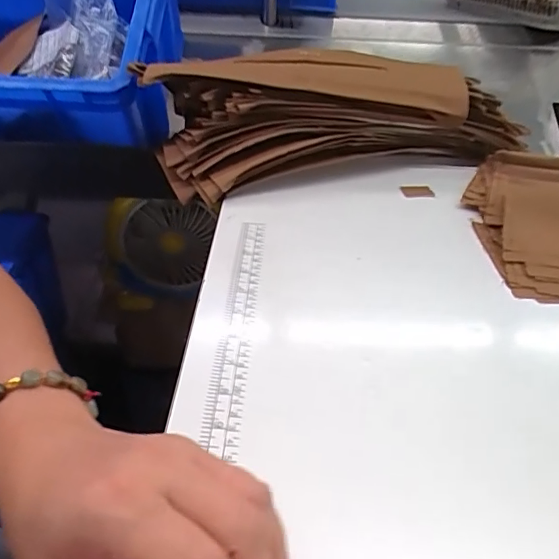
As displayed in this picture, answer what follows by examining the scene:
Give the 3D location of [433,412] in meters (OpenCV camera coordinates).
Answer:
(0.200, 0.173, 0.652)

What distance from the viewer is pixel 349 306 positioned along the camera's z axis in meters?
0.599

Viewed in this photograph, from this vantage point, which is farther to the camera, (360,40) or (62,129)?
(360,40)

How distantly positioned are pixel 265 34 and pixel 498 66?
1.362ft

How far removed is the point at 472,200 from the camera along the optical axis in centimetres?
50.3

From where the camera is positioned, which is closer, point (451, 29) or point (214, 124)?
point (214, 124)

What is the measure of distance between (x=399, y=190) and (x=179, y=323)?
54.3 cm

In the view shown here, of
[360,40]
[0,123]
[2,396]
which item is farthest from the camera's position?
[360,40]

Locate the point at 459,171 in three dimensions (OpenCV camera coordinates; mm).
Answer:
(206, -124, 573)

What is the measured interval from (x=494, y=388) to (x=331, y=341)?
21.2 centimetres

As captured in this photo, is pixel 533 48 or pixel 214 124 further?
pixel 533 48

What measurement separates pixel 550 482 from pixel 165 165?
1.987 feet

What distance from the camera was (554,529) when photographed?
629mm

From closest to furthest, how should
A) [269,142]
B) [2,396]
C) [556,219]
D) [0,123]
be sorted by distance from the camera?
1. [2,396]
2. [556,219]
3. [269,142]
4. [0,123]

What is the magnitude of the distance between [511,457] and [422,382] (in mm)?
150

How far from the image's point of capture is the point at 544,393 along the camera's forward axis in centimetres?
61.9

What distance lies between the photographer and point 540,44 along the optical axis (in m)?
0.849

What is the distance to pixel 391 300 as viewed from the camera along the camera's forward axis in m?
0.588

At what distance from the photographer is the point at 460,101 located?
1.834 ft

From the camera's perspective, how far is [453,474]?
2.156 feet

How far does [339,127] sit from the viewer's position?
529mm

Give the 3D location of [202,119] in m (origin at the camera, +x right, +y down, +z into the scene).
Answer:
(-0.080, -0.167, 0.524)

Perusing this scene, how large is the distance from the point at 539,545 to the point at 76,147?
768 millimetres
